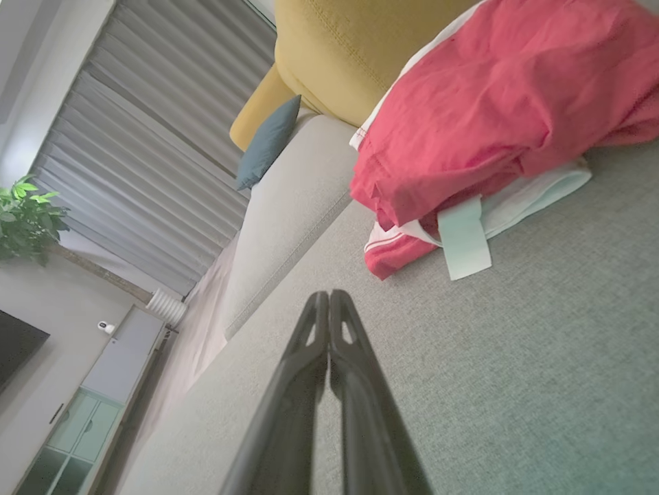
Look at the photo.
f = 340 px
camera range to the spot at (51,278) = 300.9 cm
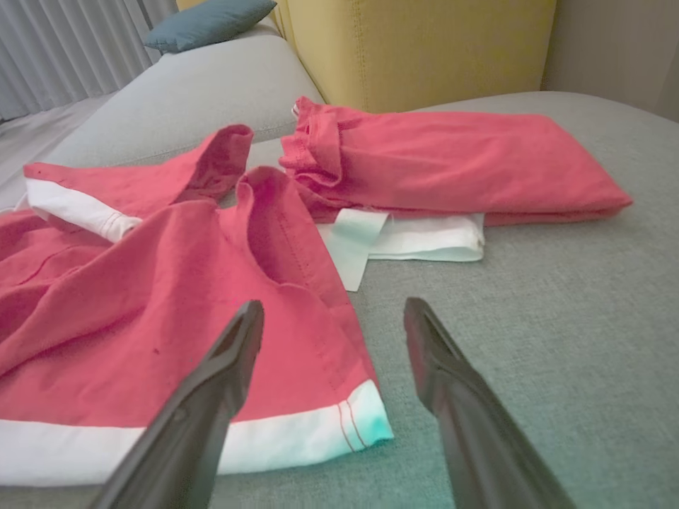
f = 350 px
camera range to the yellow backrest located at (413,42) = 49.1 cm
